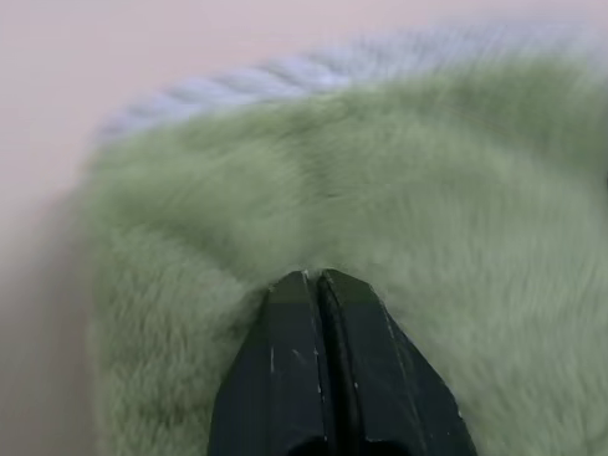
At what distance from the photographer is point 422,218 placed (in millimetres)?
103

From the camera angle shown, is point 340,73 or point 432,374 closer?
point 432,374

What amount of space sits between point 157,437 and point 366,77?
0.285ft

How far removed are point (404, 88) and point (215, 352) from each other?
7.1 cm

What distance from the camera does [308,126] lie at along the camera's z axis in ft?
0.34

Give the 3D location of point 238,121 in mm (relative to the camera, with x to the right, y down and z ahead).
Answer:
(-14, -22, 102)

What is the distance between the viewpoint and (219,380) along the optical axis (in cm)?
8.1

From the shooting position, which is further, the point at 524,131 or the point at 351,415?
the point at 524,131

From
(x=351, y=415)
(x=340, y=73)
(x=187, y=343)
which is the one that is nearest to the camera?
(x=351, y=415)

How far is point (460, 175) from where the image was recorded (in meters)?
0.10

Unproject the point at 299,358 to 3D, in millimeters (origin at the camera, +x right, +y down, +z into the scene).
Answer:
(-1, 18, 67)

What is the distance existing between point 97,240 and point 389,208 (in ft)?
0.19

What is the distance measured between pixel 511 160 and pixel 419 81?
0.03 m

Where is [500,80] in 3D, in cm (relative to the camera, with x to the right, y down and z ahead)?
(4.4, -3.4, 11.6)

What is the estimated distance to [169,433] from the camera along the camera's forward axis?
7.4 centimetres

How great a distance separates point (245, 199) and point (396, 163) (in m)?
0.03

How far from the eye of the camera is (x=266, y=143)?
4.03 inches

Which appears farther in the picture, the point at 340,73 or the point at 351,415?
the point at 340,73

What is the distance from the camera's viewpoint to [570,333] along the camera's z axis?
89 millimetres

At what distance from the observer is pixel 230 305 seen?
89 mm

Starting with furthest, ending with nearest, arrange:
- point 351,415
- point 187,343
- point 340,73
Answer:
point 340,73
point 187,343
point 351,415

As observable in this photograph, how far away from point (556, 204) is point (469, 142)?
0.02m

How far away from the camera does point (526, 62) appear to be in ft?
0.39
